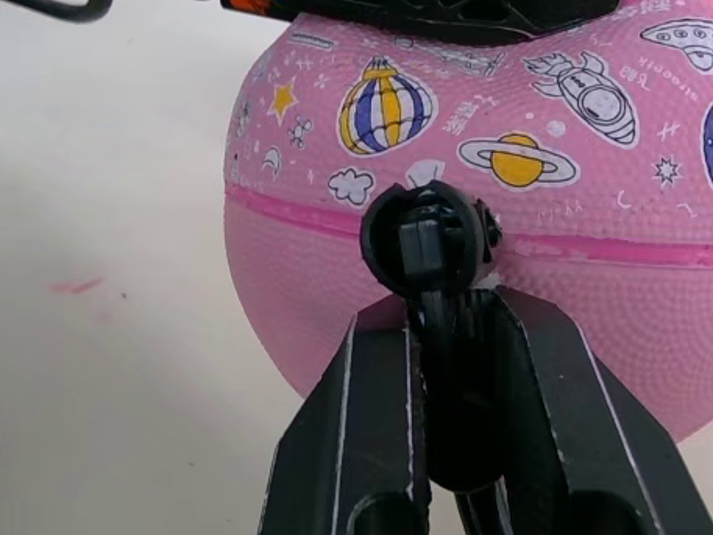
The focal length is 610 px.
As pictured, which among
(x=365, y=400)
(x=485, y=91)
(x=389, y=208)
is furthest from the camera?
(x=485, y=91)

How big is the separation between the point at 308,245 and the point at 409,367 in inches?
2.37

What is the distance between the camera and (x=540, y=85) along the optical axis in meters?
0.11

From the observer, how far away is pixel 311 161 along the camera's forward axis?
0.422ft

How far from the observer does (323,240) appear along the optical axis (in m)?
0.13

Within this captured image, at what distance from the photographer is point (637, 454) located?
60 mm

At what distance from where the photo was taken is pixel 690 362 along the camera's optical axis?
4.65 inches

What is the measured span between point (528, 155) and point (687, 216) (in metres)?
0.03

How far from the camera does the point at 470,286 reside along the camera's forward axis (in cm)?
8.8

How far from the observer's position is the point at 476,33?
12.8cm

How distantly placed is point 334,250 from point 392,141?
2.5cm

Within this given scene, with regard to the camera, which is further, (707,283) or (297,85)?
(297,85)

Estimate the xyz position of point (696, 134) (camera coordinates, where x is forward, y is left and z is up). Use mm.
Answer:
(109, -64, 25)

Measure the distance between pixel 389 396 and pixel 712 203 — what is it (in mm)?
79

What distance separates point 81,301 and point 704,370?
26.1 cm

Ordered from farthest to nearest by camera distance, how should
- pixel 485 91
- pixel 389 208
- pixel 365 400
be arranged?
pixel 485 91 > pixel 389 208 > pixel 365 400

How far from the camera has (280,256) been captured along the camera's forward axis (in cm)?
13.6

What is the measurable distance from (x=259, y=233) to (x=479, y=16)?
0.224 ft

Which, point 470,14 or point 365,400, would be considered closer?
point 365,400

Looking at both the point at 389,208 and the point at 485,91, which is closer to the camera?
the point at 389,208

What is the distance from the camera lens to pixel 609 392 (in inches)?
2.60

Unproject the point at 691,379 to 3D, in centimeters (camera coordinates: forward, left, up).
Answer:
(12.1, -7.0, -2.4)

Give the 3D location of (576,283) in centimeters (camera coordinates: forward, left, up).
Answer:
(10.5, -3.9, -0.3)
